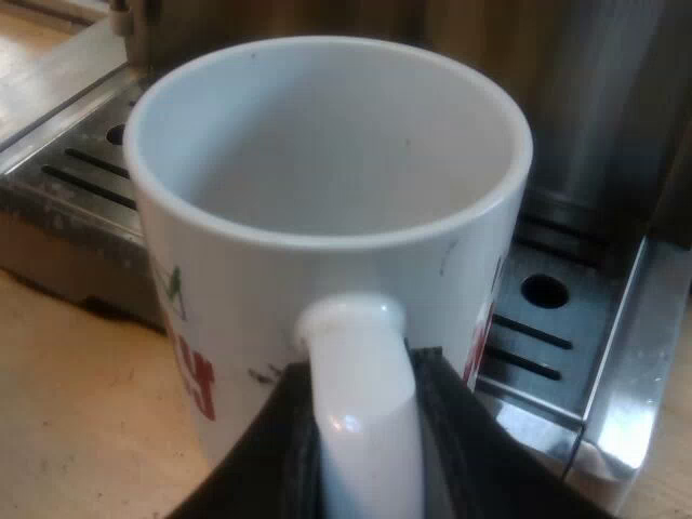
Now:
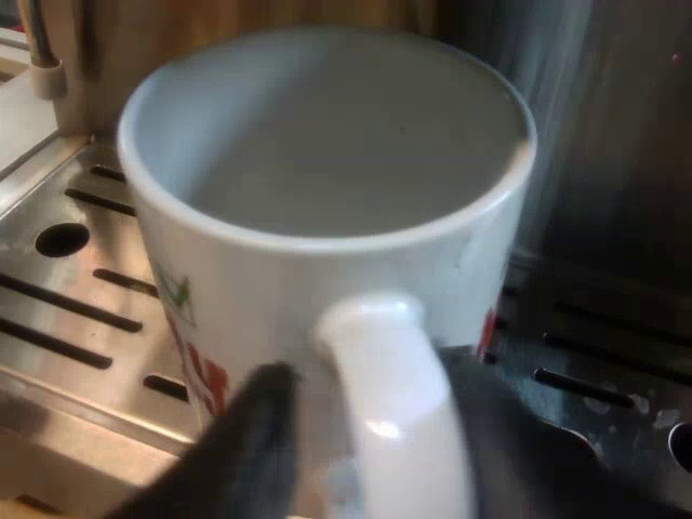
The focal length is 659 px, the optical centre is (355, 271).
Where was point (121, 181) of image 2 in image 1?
hidden
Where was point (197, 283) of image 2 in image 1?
moved
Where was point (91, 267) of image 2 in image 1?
hidden
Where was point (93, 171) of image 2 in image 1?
hidden
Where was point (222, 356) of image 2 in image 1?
moved
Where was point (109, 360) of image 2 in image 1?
hidden
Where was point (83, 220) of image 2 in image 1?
hidden
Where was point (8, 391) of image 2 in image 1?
[82, 225]
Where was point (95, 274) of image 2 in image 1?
hidden
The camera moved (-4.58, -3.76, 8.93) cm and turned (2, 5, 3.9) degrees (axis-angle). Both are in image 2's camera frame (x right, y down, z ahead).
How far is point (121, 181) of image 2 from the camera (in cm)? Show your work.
Match in image 1: hidden, so can't triangulate
Depth ≈ 27.3 cm
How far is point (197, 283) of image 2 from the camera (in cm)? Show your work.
Match in image 1: it moved, so can't triangulate
Depth ≈ 12.2 cm
